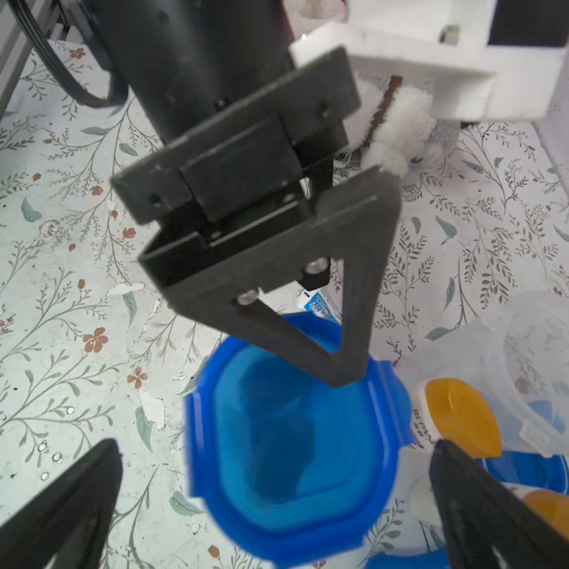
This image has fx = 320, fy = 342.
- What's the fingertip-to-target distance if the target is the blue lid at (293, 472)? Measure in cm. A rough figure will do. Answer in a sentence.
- The distance separating the blue lid at (293, 472) from the fingertips is 4 centimetres.
